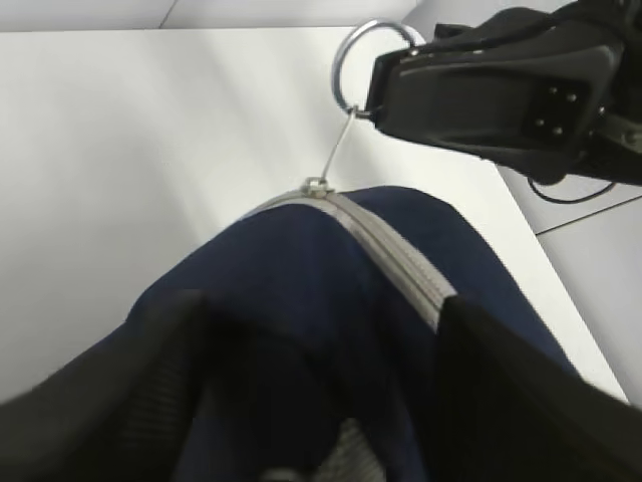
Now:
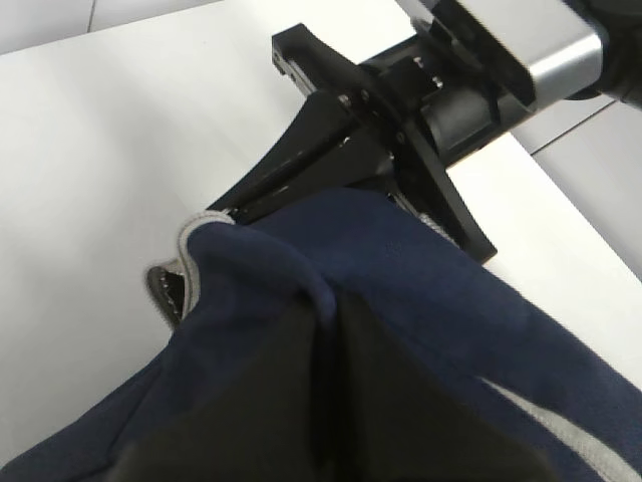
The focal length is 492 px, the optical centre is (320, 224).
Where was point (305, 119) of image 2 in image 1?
moved
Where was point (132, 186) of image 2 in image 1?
[170, 163]
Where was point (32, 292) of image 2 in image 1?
[56, 239]
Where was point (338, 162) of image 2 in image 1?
moved
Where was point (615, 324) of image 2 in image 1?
hidden
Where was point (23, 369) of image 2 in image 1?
[31, 310]
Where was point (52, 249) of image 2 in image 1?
[83, 203]
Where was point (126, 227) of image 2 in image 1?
[156, 200]
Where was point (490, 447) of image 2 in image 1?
on the gripper
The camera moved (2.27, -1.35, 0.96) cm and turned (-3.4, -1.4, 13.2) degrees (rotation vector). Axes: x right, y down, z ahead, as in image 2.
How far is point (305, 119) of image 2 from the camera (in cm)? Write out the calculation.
In image 1: it moved, so can't triangulate
Depth by eye ≈ 18.9 cm
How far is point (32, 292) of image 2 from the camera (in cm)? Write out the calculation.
In image 1: (56, 239)
Lens distortion: small
With the camera's turn undone = (56, 239) rotated by (3.4, 1.4, -13.2) degrees = (79, 268)
Parallax in x = 79 − 32 = 47 px
Pixels from centre = 79 − 320 = -241 px
Depth = (focal length × move right − pixels from centre × move ahead) ÷ parallax = (492 × 2.27 − (-241) × 0.96) ÷ 47 = (1116.84 − (-231.36)) ÷ 47 = 1348.2 ÷ 47 = 28.7 cm
